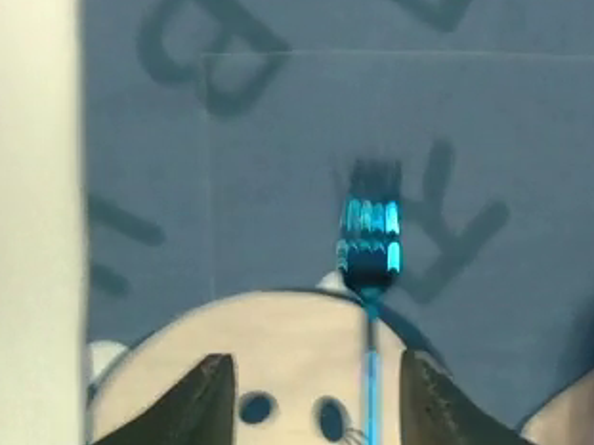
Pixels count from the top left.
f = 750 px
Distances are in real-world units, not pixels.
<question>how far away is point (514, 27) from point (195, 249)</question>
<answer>163 millimeters</answer>
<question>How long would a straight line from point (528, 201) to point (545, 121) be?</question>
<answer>35 millimeters</answer>
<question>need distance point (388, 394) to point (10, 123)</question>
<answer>183 millimeters</answer>
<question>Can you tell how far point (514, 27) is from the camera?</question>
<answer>320 millimeters</answer>
